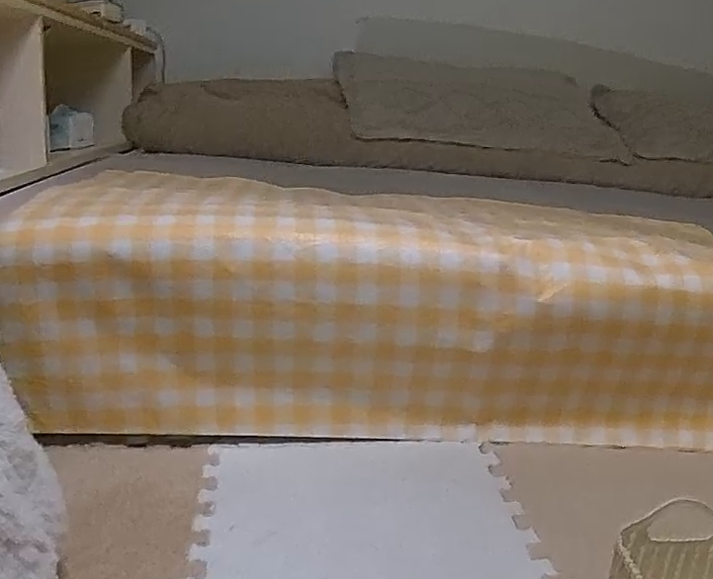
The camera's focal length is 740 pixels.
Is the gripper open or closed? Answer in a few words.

No gripper is visible

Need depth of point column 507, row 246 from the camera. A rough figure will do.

726 millimeters from the camera.

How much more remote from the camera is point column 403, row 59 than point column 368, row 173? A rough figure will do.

Roughly 273 millimeters.

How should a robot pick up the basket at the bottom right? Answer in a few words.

Lift it by its handle

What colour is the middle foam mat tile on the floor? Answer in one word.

White

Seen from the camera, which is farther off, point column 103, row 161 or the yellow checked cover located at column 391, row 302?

It's point column 103, row 161.

